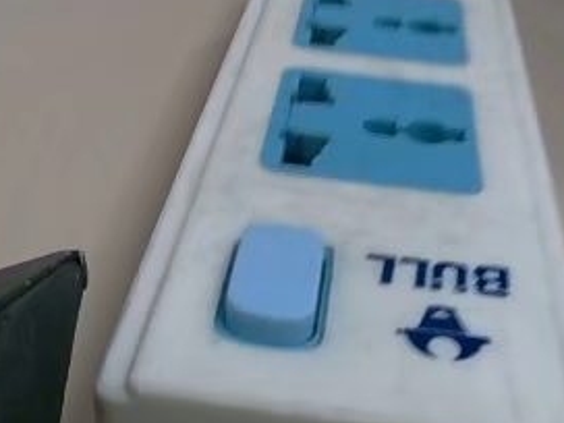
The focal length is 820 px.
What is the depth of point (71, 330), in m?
0.096
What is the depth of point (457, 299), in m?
0.103
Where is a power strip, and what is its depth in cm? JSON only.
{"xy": [347, 368], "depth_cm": 9.2}
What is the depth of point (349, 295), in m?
0.101
